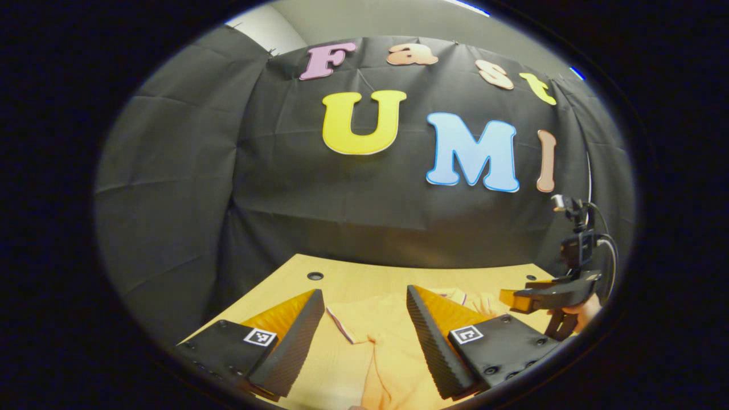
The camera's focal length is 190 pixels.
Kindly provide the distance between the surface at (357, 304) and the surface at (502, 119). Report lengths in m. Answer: 1.010 metres or so.
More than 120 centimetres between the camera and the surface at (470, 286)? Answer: no
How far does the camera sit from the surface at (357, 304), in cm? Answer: I'd say 46.0 centimetres.
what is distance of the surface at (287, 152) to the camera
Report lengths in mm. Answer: Roughly 746 millimetres.
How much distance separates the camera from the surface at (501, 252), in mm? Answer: Roughly 633 millimetres from the viewpoint.
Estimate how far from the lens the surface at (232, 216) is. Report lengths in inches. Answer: Depth: 32.0 inches.
